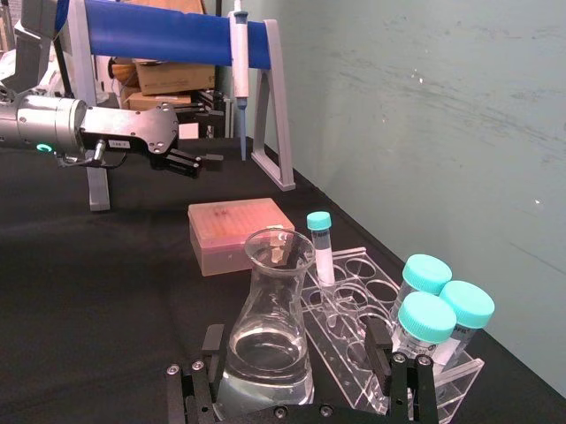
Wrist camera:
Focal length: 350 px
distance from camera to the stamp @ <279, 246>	no stamp in view
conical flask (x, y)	<267, 329>
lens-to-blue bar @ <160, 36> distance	486 mm
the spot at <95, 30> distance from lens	451 mm
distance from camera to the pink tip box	414 mm
